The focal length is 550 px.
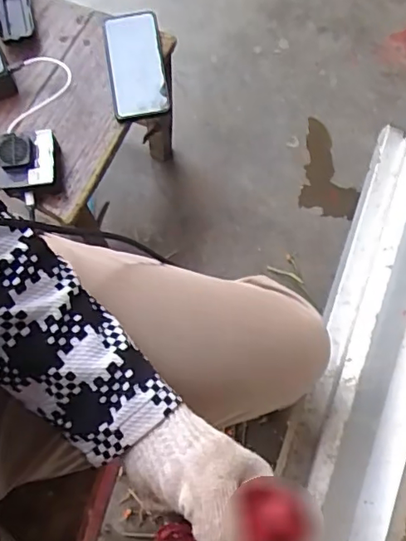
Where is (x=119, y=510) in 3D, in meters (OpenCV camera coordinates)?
(-0.140, 0.402, 0.913)

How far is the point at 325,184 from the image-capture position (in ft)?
3.719

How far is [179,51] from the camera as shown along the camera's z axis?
3.823 feet

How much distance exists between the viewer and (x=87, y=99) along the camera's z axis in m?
0.777

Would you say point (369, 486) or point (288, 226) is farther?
point (288, 226)

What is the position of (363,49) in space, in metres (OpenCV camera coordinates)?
(0.360, -0.498, 1.266)

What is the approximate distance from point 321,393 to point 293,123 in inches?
26.64

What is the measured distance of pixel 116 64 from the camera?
776 mm

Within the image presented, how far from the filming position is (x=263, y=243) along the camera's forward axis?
1.088 meters

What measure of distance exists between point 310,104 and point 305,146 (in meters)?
0.113

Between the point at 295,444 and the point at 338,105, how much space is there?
808 mm

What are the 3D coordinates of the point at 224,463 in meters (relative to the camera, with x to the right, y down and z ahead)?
(0.013, 0.117, 0.332)

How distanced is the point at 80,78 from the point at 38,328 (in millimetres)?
534

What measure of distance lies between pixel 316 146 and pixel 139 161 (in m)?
0.372

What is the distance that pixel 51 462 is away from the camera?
426 millimetres

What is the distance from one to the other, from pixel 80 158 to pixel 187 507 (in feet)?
1.790

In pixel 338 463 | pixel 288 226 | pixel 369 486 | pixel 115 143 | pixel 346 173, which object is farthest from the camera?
pixel 346 173

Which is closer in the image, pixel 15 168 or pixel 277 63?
pixel 15 168

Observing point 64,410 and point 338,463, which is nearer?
point 64,410

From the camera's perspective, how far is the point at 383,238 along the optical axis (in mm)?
690

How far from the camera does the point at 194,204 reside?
43.02 inches

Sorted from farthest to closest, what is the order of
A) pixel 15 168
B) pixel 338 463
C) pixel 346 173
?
pixel 346 173 > pixel 15 168 > pixel 338 463

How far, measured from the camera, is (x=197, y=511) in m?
0.315
